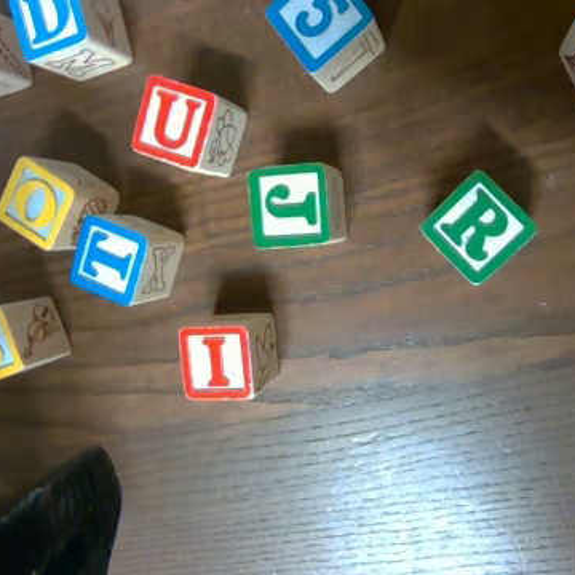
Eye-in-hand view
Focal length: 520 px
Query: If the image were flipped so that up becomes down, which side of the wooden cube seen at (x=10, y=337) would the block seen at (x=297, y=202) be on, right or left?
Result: Right
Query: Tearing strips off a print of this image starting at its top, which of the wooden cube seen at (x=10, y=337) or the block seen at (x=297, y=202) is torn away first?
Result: The block
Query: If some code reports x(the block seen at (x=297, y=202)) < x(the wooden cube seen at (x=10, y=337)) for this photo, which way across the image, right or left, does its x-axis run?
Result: Left
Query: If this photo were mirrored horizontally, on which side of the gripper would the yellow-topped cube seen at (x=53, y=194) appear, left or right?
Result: Right
